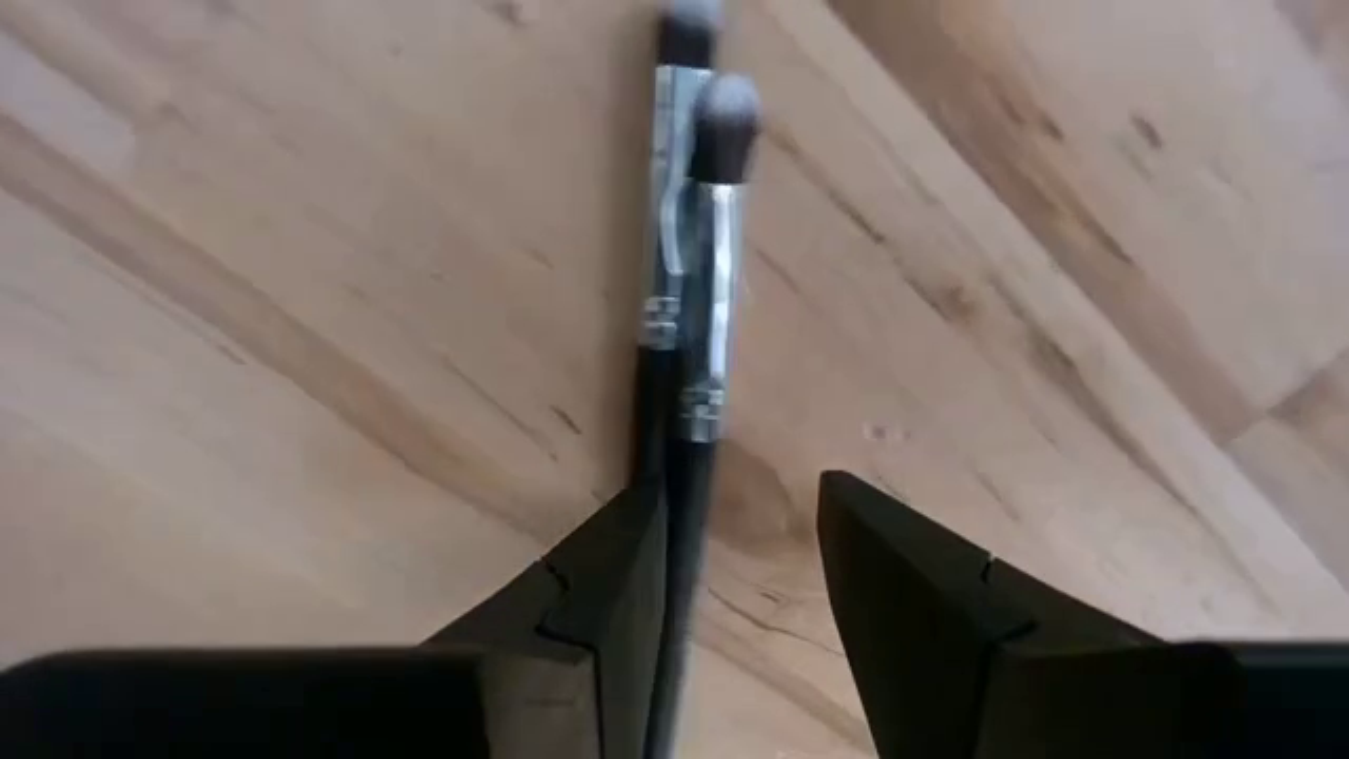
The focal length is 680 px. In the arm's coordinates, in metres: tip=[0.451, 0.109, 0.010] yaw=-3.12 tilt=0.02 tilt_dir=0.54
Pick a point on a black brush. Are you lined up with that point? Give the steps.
Black brush: at (728, 104)
Going straight down, the gripper lands at: (749, 464)
Offset right in the picture ≈ -0.005 m
Offset up in the picture ≈ 0.058 m
Picture right, in the arm's axes = (cos(yaw), sin(yaw)) = (cos(-3.12), sin(-3.12)) = (-1.000, -0.022)
Picture up, in the arm's axes = (-sin(yaw), cos(yaw)) = (0.022, -1.000)
Move = offset right × picture right + offset up × picture up = -0.005 × (-1.000, -0.022) + 0.058 × (0.022, -1.000) = (0.006, -0.058) m
Goal = tip + move = (0.451, 0.109) + (0.006, -0.058) = (0.457, 0.051) m
Distance to move = √(0.006² + (-0.058)²) = 0.058 m
Lined up (within 0.02 m)? 0.058 ≥ 0.02, so no
